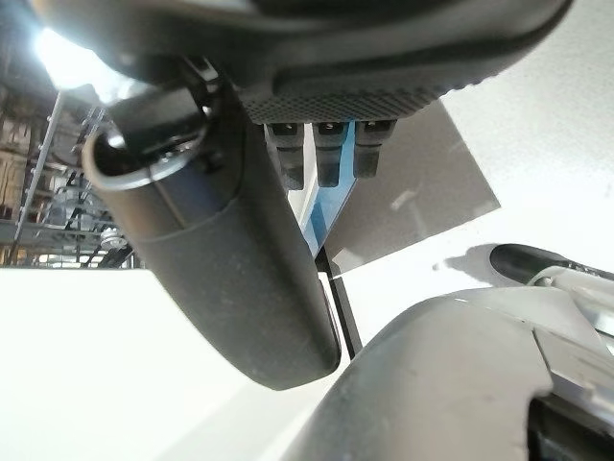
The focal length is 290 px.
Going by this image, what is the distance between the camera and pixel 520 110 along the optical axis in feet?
1.891

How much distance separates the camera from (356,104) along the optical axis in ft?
0.246

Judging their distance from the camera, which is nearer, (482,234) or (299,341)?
(299,341)

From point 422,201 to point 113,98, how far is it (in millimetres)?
713

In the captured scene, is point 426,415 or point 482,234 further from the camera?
point 482,234

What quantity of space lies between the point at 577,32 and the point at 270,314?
0.809m

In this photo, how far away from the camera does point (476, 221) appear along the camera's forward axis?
2.010ft

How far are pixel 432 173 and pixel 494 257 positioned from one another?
0.765ft

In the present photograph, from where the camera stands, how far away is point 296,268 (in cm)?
6.9

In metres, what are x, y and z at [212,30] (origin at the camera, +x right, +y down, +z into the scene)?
(-0.014, -0.032, 0.044)

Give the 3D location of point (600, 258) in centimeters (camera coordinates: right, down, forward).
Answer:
(50.5, 3.2, 49.8)

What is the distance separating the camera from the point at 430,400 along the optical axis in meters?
0.072

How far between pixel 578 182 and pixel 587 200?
34mm

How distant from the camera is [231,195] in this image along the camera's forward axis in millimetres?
53

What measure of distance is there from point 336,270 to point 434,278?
26.9 centimetres

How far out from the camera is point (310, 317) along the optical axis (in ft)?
0.252

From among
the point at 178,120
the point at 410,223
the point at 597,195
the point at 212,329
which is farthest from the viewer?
the point at 410,223

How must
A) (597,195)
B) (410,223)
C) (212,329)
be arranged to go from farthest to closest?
(410,223)
(597,195)
(212,329)

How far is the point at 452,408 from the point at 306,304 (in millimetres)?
43

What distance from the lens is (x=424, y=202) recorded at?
68.5cm

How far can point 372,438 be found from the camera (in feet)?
0.207

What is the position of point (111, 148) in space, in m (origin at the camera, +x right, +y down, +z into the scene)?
(-0.036, -0.017, 0.054)

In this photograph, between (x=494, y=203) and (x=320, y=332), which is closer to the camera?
(x=320, y=332)
